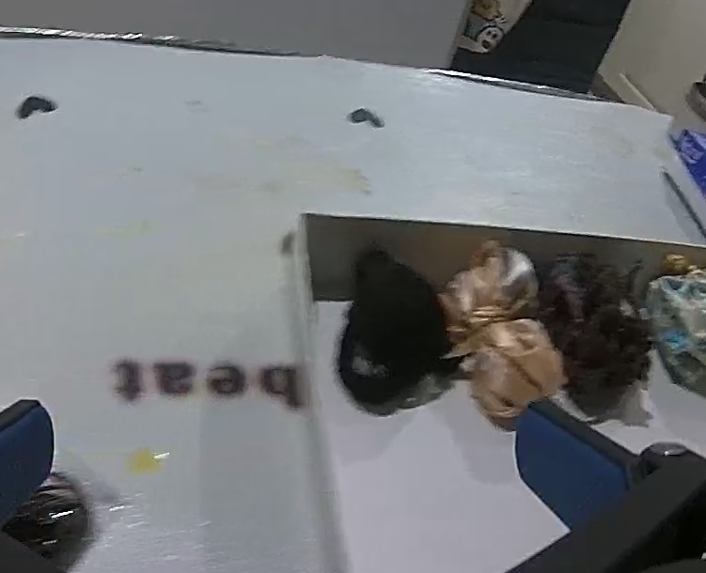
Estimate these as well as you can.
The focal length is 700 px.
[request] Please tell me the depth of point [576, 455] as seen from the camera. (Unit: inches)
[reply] 5.0 inches
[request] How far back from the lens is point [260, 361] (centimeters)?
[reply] 35.9 centimeters
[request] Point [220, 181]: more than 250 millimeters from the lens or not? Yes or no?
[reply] Yes
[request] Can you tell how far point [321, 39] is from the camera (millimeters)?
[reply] 1242 millimeters
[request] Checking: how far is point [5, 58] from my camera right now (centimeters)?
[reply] 49.4 centimeters
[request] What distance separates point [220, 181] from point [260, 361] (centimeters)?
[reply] 14.9 centimeters
